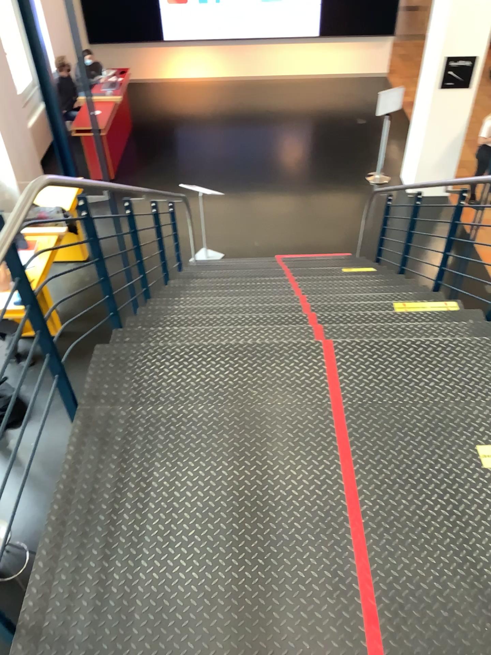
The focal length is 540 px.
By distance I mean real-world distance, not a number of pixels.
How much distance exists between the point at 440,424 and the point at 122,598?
4.58 feet

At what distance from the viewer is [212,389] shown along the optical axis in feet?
8.12

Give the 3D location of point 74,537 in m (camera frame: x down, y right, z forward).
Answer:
(0.78, -0.61, 1.96)

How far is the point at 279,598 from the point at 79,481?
0.88 m

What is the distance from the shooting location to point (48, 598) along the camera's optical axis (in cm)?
181

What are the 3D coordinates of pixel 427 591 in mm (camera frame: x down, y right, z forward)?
(893, 604, 1799)

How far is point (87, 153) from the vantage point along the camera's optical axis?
10.6 ft

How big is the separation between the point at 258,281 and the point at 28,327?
9.08 ft

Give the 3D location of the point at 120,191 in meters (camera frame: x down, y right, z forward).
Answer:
(-0.71, -0.69, 3.02)

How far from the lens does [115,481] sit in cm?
212

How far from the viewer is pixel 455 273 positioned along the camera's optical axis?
403 cm

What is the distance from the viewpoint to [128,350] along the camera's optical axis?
280 cm

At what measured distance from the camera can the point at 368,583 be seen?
1815 millimetres

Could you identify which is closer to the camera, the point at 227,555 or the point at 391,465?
the point at 227,555

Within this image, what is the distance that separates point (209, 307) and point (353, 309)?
96 cm

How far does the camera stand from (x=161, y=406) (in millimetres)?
2402

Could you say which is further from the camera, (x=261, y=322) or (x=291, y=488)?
(x=261, y=322)

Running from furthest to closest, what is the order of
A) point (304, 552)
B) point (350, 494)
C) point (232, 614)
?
point (350, 494)
point (304, 552)
point (232, 614)

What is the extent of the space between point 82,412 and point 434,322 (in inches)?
75.0

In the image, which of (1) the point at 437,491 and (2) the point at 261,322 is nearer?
(1) the point at 437,491

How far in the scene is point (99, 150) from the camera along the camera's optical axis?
335cm

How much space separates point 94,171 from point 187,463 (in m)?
1.98

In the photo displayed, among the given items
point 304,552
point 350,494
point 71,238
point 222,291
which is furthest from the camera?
point 222,291
